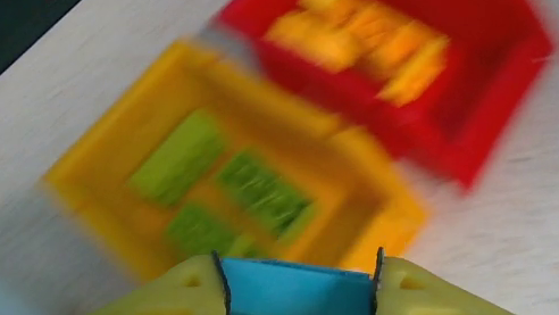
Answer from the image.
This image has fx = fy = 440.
**Question:** Verify: width of the green brick at 188,154 > 6 centimetres? True or false?
**Answer:** false

**Question:** closer one? the green brick at 188,154 / the yellow-orange bin at 326,160
**Answer:** the yellow-orange bin

**Question:** I need the length of the green brick at 188,154.
**Answer:** approximately 6.5 centimetres

